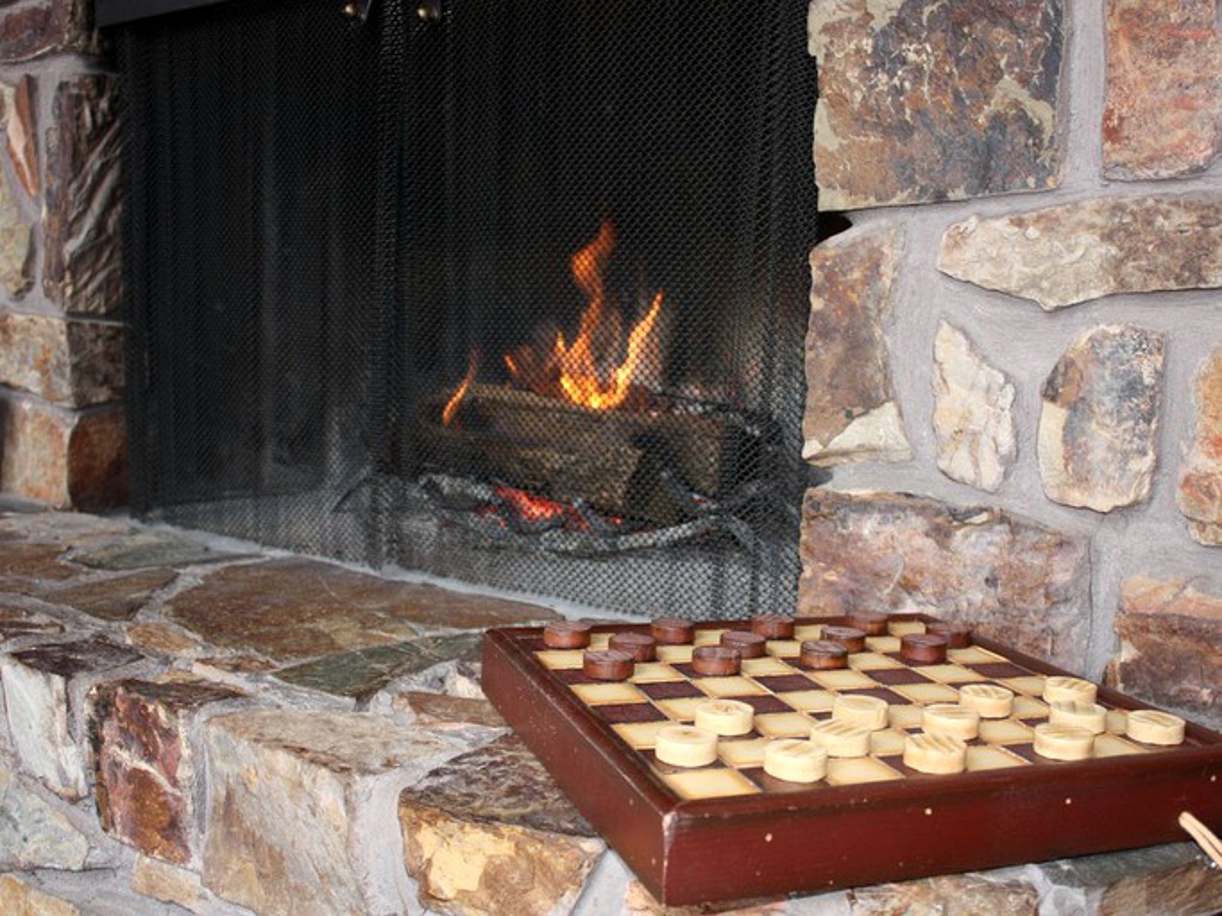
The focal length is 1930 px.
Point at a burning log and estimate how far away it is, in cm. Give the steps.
Position in the image: (584, 449)
Endpoints: (419, 421), (734, 467)
Span in pixels = sqrt((734 - 419)^2 + (467 - 421)^2) = 318 px
Actual span: about 35.3 cm
Distance = focal length * actual span / span in pixels = 1930 * 35.3 / 318 = 214.2 cm
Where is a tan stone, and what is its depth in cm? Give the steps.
Position in the image: (949, 568)
Endpoints: (802, 535), (1088, 600)
Span in pixels = sqrt((1088 - 802)^2 + (600 - 535)^2) = 293 px
Actual span: about 25.9 cm
Distance = focal length * actual span / span in pixels = 1930 * 25.9 / 293 = 170.6 cm
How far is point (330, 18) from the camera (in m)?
2.197
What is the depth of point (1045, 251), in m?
1.614
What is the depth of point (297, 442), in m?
2.381
